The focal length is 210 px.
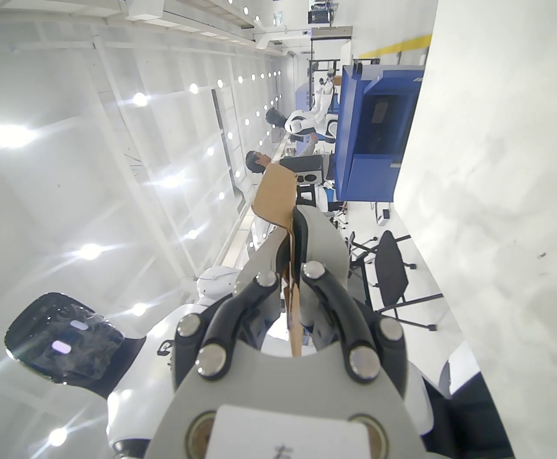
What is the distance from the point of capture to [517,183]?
0.271m

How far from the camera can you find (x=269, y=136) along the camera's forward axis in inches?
283.69

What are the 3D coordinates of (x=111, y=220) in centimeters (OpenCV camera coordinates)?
(-293.0, 3.6, 330.4)

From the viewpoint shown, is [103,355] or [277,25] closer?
[103,355]

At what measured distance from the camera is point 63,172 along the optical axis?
8.826 feet

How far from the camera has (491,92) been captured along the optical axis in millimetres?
313

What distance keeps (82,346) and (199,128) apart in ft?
18.609

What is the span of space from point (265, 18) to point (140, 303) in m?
8.188

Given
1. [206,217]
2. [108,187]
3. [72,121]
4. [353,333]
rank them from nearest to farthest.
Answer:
[353,333] → [72,121] → [108,187] → [206,217]

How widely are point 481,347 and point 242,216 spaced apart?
21.935ft

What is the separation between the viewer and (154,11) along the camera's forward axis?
10.260 feet

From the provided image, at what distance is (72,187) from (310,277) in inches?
164.87

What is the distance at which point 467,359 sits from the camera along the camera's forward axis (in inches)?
28.44

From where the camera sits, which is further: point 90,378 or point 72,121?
point 72,121

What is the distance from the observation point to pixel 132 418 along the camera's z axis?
0.313 metres

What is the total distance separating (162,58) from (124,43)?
84.7 cm

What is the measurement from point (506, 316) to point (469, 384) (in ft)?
2.145

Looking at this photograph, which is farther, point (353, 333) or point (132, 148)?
point (132, 148)

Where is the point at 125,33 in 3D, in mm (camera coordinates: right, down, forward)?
(-2851, -3268, 3289)

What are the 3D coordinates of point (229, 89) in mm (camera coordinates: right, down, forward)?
(-1707, -3899, 6129)

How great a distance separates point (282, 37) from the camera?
5988 mm

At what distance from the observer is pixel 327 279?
0.265 feet

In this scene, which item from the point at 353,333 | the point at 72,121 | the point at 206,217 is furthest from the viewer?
the point at 206,217
